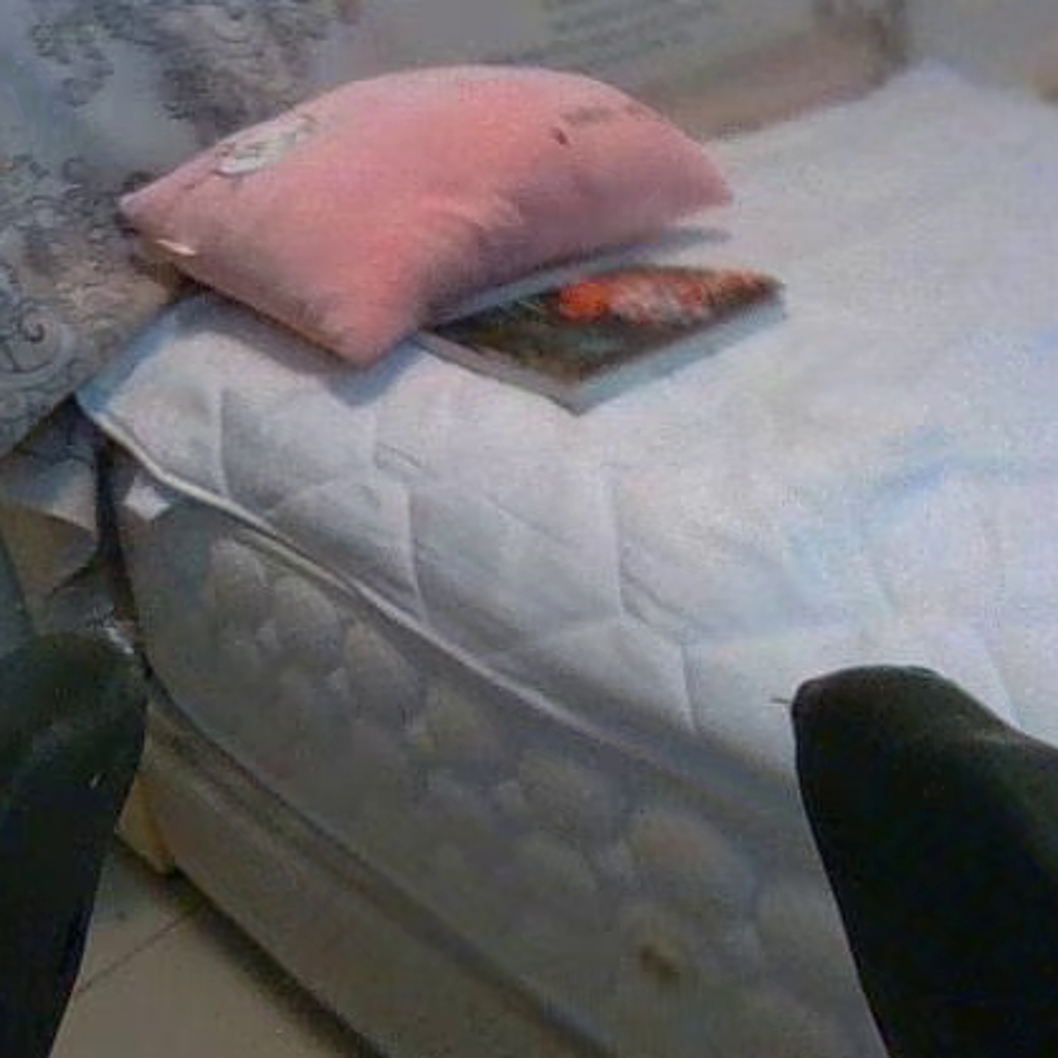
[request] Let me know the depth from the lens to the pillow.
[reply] about 670 mm
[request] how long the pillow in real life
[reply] about 342 mm
